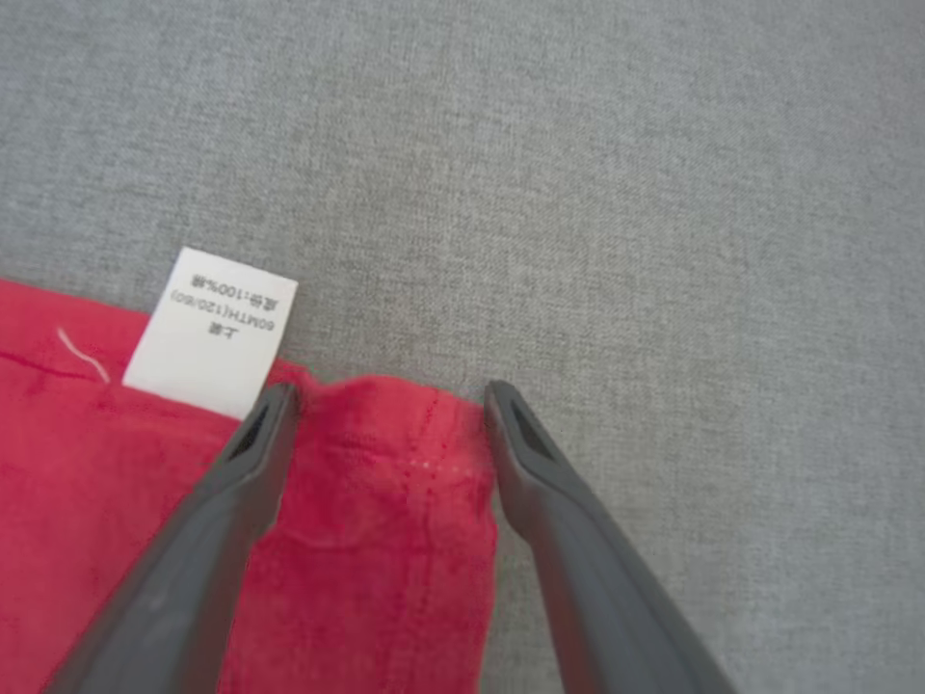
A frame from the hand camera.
**Question:** Is the breadth of the white care label at x=211, y=332 smaller than 4.2 cm?
(A) No
(B) Yes
**Answer:** B

**Question:** Find the distance between the white care label at x=211, y=332 and the camera.
(A) 19.1 cm
(B) 36.9 cm
(C) 9.9 cm
(D) 5.1 cm
**Answer:** C

